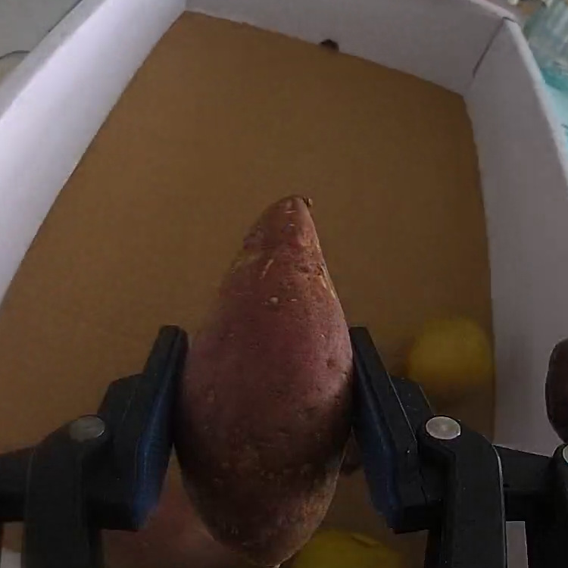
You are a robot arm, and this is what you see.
[request] What's the depth to the reddish-brown sweet potato located at (264, 391)?
[reply] Roughly 86 millimeters.
[request] Is the reddish-brown sweet potato located at (264, 391) more than 70 millimeters wide, edge to edge? (yes/no)
[reply] No
